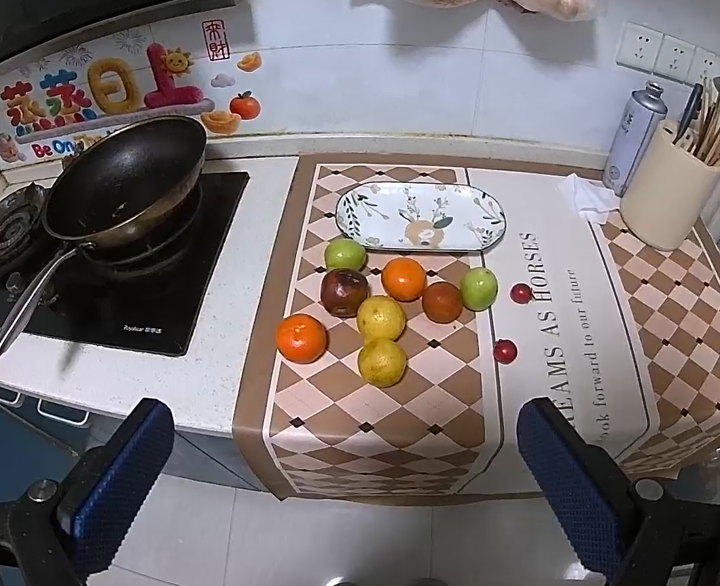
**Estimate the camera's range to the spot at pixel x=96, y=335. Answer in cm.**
55.0 centimeters

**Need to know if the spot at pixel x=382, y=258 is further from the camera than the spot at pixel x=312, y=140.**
No

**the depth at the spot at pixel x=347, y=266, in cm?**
58.6 centimeters

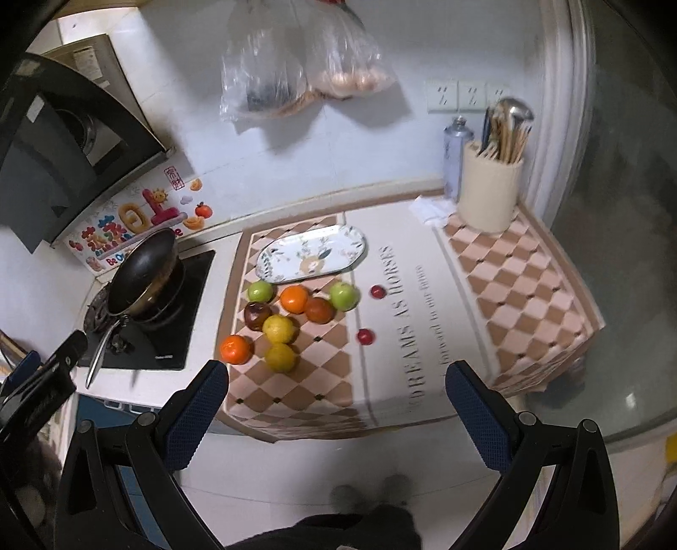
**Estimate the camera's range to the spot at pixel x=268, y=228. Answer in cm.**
77.1 centimeters

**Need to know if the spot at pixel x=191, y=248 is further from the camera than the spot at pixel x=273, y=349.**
Yes

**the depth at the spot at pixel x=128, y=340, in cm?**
61.6 centimeters

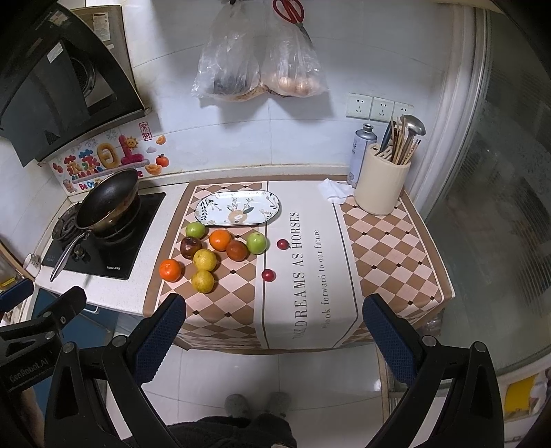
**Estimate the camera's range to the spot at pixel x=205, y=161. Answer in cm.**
76.4 centimeters

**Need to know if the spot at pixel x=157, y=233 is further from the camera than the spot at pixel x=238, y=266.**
Yes

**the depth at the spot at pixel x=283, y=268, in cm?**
54.7 centimeters

